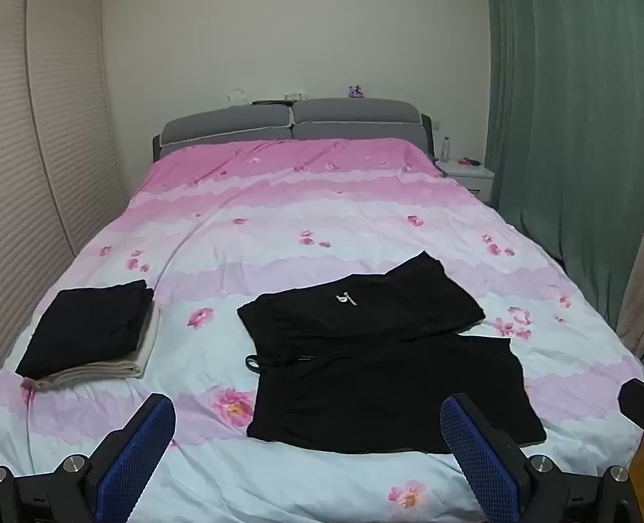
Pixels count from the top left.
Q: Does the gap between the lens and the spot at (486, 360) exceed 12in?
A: yes
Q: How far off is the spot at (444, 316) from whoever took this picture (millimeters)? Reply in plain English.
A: The camera sees the spot at (444, 316) at a depth of 645mm.
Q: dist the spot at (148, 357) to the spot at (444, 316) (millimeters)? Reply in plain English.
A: The actual distance between the spot at (148, 357) and the spot at (444, 316) is close to 638mm.
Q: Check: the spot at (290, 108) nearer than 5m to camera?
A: yes
